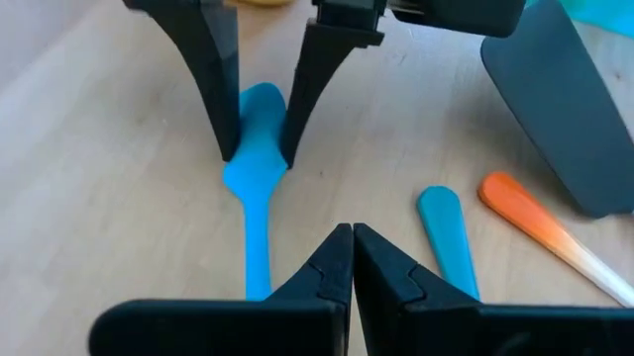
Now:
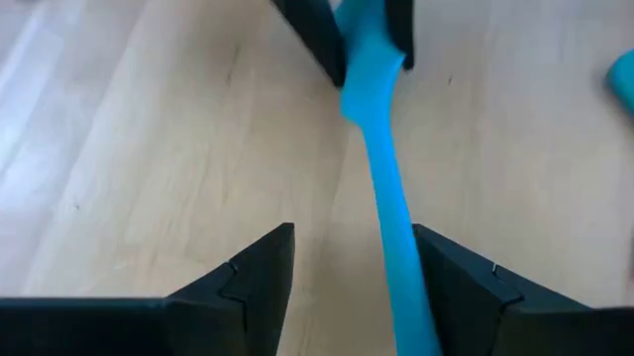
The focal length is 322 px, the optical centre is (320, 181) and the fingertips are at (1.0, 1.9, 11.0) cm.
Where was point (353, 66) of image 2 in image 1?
[243, 150]
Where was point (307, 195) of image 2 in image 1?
[183, 242]
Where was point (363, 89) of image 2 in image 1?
[249, 174]
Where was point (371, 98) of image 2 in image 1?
[256, 184]
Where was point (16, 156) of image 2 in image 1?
out of view
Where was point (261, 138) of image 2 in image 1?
[153, 187]
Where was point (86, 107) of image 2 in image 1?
out of view
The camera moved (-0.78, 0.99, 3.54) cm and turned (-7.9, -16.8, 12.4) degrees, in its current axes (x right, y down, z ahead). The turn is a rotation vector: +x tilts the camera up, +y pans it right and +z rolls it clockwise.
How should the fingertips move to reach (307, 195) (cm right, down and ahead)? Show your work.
In image 1: (183, 242)
Lens distortion: small, but the shift is too small to rely on once the turn is undone
Depth ≈ 13.2 cm
Right of the camera = (x - centre x) · depth / focal length = (307 - 320) · 13.2 / 322 = -0.5 cm
Down from the camera = (y - centre y) · depth / focal length = (195 - 181) · 13.2 / 322 = 0.6 cm
From the fingertips = (right, down, depth) - fingertips = (-0.5, 0.6, 13.2) - (1.0, 1.9, 11.0) = (-1.5, -1.3, 2.2) cm
Between the fingers? no
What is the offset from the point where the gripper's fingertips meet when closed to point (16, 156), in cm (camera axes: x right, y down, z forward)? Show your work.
In image 1: out of view, so can't triangulate
Depth ≈ 18.0 cm
Right of the camera ≈ -17.2 cm
Down from the camera ≈ -1.4 cm
From the fingertips = (right, down, depth) - fingertips = (-17.2, -1.4, 18.0) - (1.0, 1.9, 11.0) = (-18.2, -3.3, 7.0) cm
Between the fingers? no
